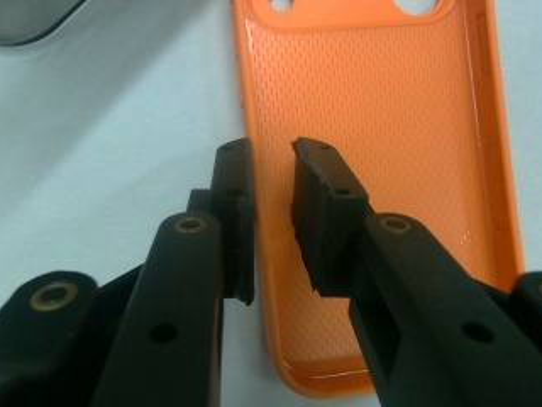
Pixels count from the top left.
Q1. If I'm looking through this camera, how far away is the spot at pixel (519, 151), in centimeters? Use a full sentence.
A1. From the lens, the spot at pixel (519, 151) is about 12.4 cm away.

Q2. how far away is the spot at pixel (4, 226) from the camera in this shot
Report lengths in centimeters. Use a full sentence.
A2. The distance between the lens and the spot at pixel (4, 226) is 10.2 cm.

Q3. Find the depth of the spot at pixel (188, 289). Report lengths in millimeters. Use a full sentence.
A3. Looking through the camera, the spot at pixel (188, 289) is about 57 mm away.

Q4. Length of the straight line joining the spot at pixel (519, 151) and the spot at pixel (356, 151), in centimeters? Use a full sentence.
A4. The segment joining the spot at pixel (519, 151) and the spot at pixel (356, 151) has a length of 5.8 cm.

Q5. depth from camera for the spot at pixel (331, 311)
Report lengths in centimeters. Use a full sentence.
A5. From the lens, the spot at pixel (331, 311) is about 11.1 cm away.

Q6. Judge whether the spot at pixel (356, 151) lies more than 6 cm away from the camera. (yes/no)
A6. yes

